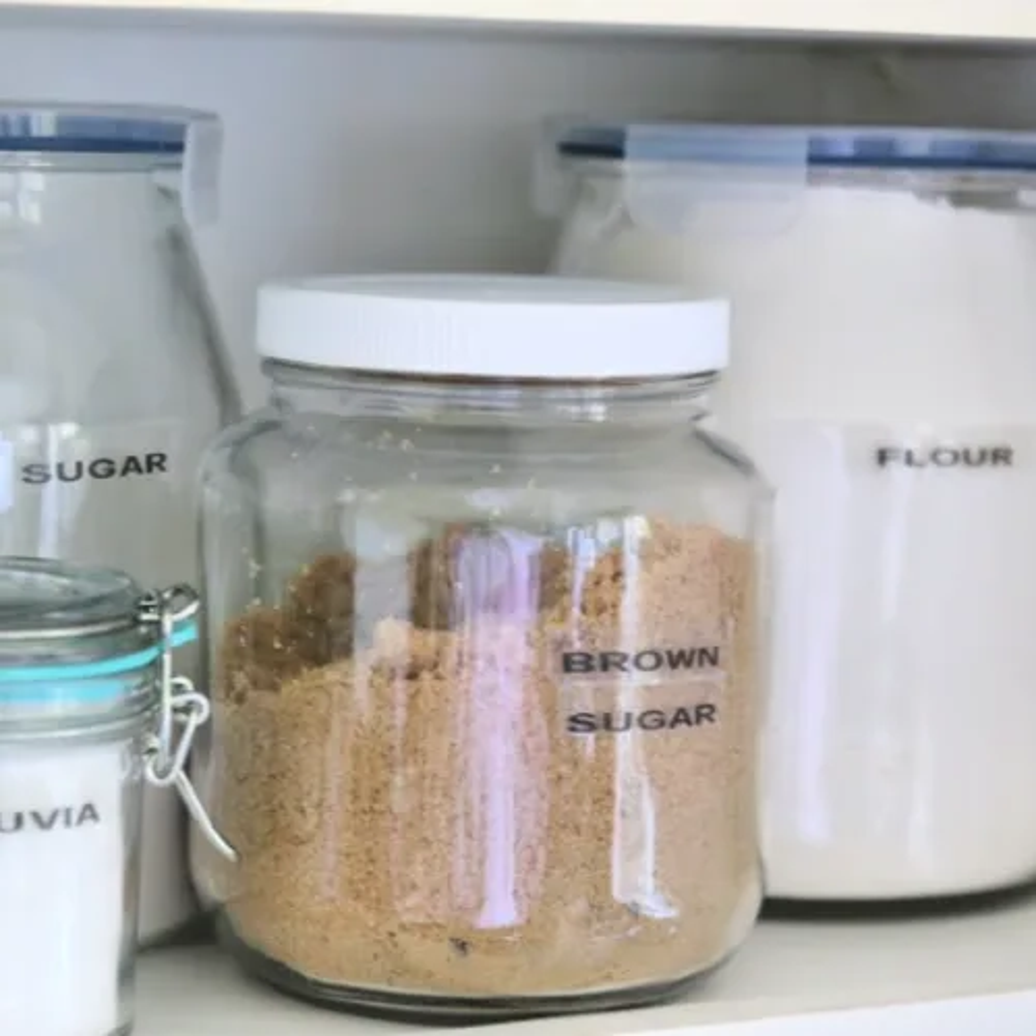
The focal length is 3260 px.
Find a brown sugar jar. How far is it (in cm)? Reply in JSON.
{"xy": [485, 651], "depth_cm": 77.9}
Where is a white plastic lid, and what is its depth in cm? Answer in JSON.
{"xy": [494, 326], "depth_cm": 76.9}
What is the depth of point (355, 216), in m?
0.994
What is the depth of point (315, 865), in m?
0.791
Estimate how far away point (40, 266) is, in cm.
82.3
